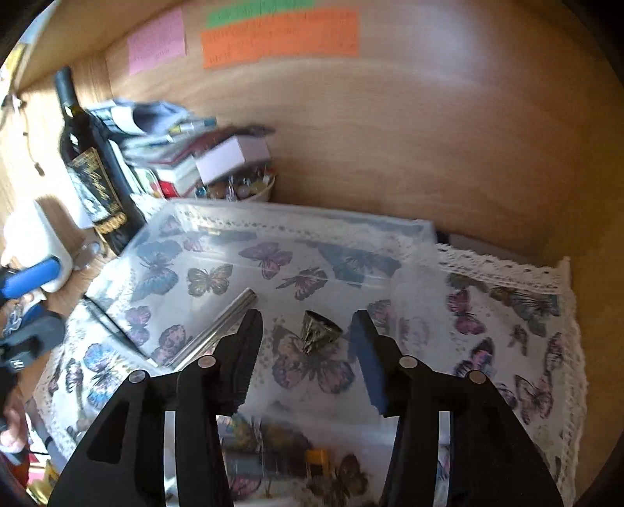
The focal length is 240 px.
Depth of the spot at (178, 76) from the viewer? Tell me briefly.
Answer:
Its depth is about 24.6 cm.
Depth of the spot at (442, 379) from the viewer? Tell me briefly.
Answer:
Its depth is about 6.3 cm.
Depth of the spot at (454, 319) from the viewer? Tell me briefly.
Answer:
Its depth is about 19.5 cm.
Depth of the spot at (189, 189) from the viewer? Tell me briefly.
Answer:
Its depth is about 28.6 cm.
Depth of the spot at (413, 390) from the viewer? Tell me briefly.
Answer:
Its depth is about 5.8 cm.
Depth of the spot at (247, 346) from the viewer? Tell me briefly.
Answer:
Its depth is about 9.0 cm.
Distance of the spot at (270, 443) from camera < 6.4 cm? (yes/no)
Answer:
No.
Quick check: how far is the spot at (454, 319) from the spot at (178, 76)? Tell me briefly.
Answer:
Somewhere around 47.5 cm.
